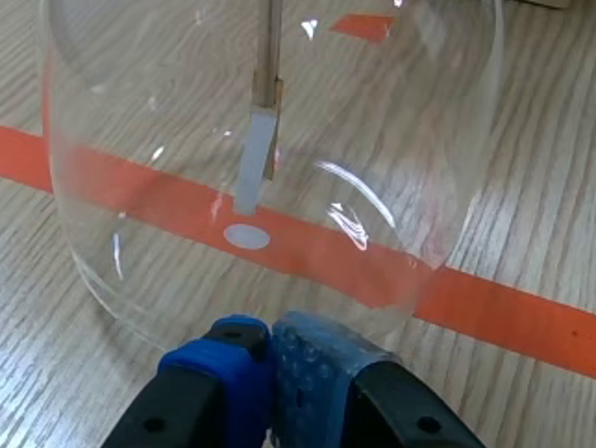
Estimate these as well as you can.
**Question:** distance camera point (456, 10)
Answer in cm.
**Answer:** approximately 29.0 cm

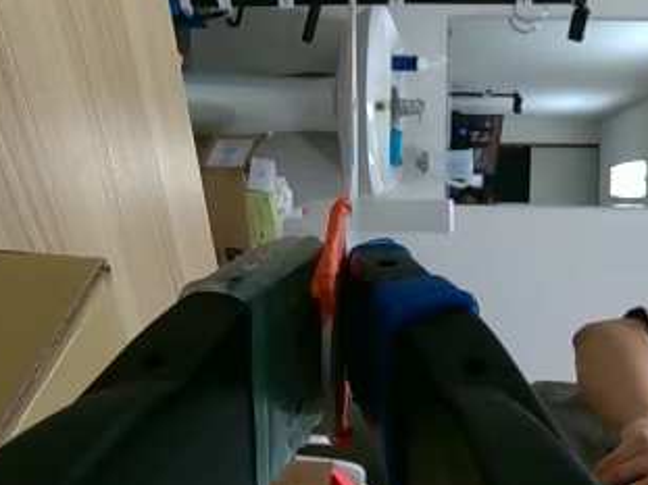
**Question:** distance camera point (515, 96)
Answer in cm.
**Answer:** approximately 284.5 cm

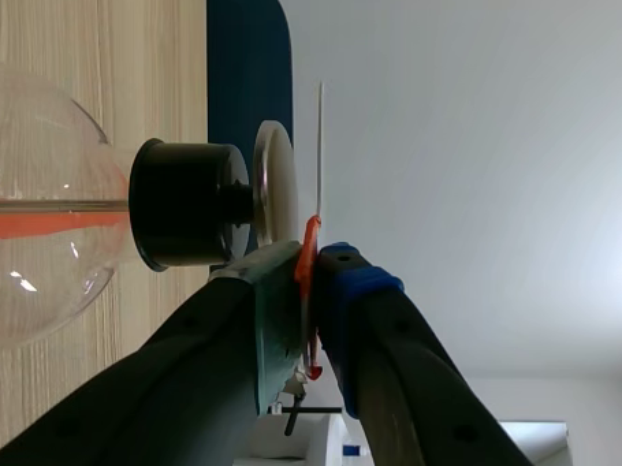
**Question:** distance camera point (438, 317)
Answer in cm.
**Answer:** approximately 208.9 cm

